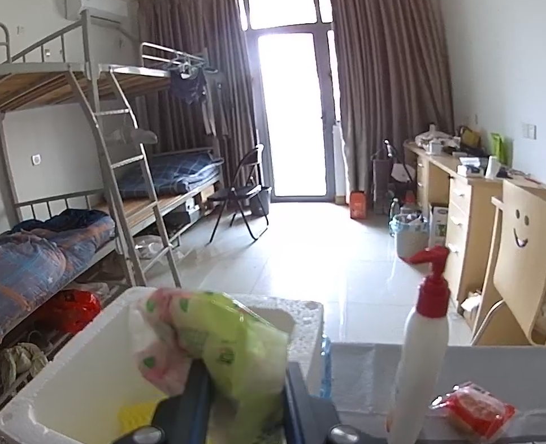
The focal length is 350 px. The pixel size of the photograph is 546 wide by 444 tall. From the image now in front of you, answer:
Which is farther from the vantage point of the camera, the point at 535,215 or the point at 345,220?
the point at 345,220

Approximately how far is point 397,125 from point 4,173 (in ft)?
11.602

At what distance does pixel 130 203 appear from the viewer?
2547 mm

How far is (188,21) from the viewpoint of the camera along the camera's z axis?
3380 mm

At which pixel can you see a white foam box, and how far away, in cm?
(74, 406), 18.5 cm

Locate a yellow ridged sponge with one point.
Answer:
(137, 414)

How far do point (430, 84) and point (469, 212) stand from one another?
2.228 meters

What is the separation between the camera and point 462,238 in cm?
164.6

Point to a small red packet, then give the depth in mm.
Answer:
[476, 409], 275 mm

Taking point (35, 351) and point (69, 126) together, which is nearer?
point (35, 351)

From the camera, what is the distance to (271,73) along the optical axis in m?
3.592

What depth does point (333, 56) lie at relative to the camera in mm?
3400

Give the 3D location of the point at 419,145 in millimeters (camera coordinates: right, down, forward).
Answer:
(1247, -686, 2736)

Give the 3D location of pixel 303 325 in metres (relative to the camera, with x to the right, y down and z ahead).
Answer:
(0.021, 0.067, 0.220)

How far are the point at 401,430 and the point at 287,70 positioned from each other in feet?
12.402

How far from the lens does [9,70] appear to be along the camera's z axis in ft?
3.564

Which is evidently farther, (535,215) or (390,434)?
(535,215)

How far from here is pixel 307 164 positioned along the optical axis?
383.4 centimetres

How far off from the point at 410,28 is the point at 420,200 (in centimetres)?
190.8

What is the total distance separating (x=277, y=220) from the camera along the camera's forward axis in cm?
339.3
